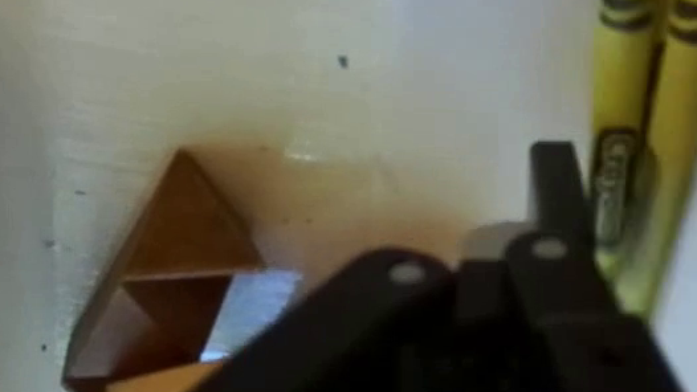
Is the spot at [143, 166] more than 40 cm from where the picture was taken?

No

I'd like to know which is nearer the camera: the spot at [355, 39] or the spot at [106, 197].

The spot at [355, 39]

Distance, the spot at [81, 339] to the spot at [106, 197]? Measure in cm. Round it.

Roughly 3 cm

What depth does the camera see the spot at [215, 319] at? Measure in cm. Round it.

Roughly 19 cm

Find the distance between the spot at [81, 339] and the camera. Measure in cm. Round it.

Roughly 20 cm

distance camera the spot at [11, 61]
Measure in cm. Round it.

Roughly 18 cm

